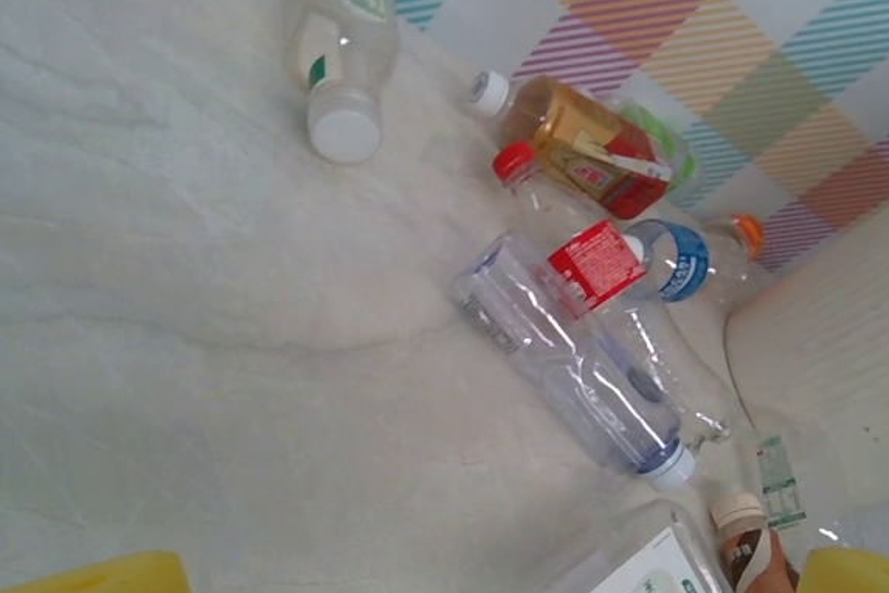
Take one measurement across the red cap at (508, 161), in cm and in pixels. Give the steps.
Actual size ≈ 3.1 cm
Edge pixels: (494, 172), (531, 146)
Size in pixels = √((531 - 494)² + (172 - 146)²) = 45 px
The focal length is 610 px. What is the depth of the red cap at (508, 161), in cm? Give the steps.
Depth = focal length · actual size / size in pixels = 610 · 3.1 / 45 = 42.0 cm
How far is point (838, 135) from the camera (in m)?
0.612
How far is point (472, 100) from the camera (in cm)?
44.9
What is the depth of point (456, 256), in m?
0.391
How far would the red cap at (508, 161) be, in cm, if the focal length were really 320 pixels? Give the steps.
Depth = focal length · actual size / size in pixels = 320 · 3.1 / 45 = 22.0 cm
